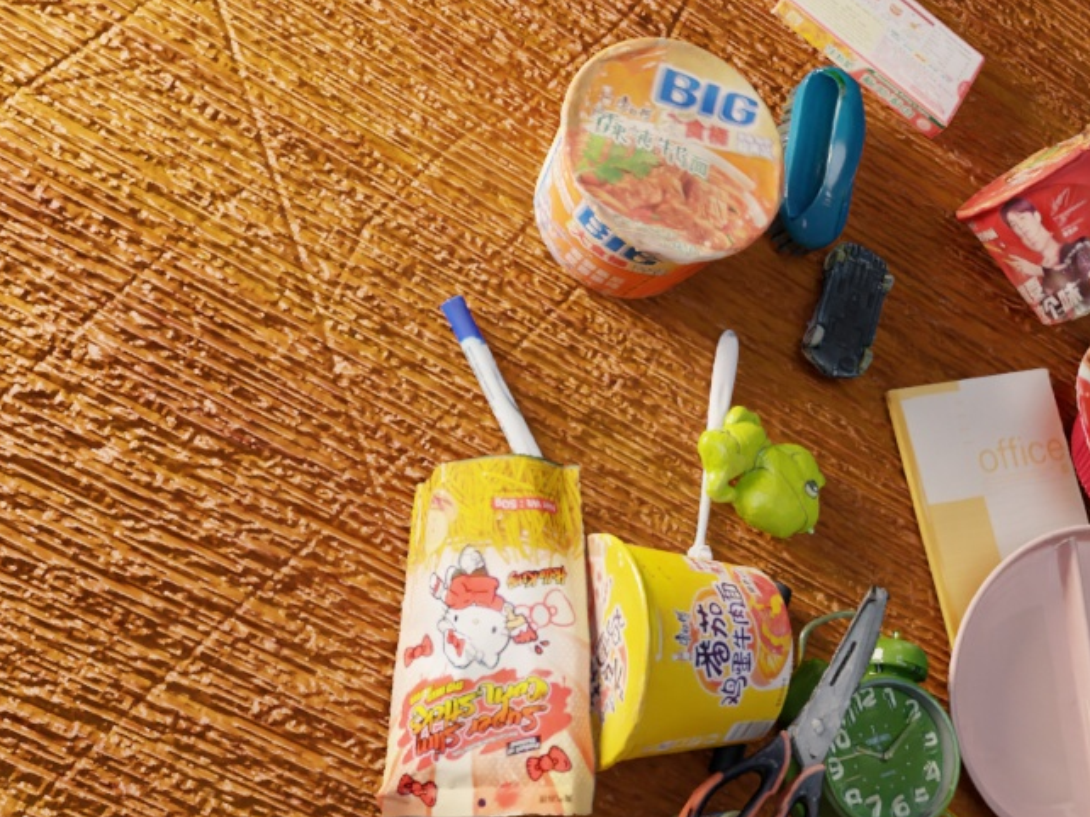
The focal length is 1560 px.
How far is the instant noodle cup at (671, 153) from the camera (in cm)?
101.1
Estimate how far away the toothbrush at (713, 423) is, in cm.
103.7
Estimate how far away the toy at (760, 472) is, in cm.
103.2
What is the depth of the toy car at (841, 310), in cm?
109.9
